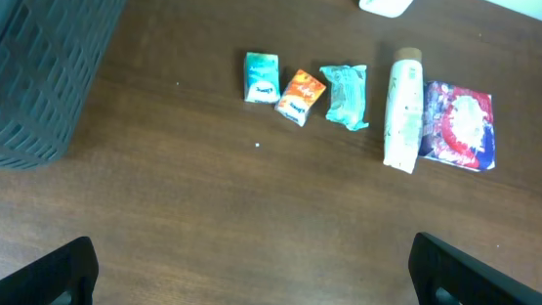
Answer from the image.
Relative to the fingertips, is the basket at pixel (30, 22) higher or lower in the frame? Higher.
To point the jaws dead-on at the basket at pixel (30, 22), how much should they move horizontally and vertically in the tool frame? Left: 166 millimeters / up: 48 millimeters.
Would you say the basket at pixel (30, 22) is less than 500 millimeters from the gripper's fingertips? Yes.
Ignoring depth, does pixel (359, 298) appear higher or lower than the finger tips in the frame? Lower.
